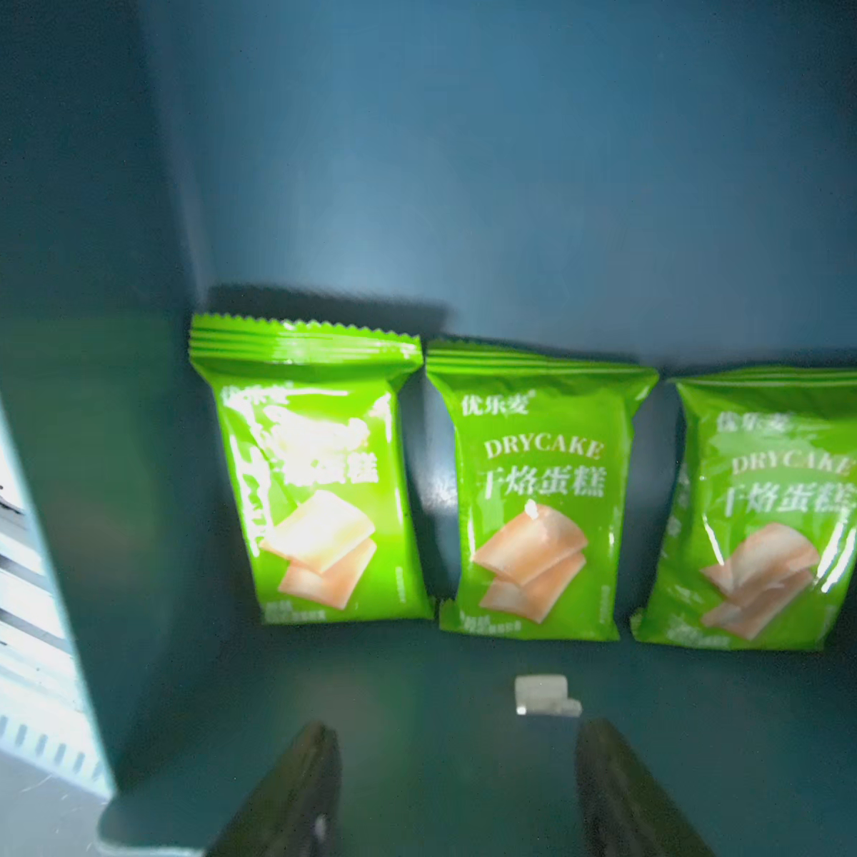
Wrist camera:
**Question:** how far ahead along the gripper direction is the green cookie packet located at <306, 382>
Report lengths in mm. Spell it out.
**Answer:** Seventy-eight millimetres.

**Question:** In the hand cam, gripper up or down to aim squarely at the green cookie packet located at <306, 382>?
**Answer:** Up.

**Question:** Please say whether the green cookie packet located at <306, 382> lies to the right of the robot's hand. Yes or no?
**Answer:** No.

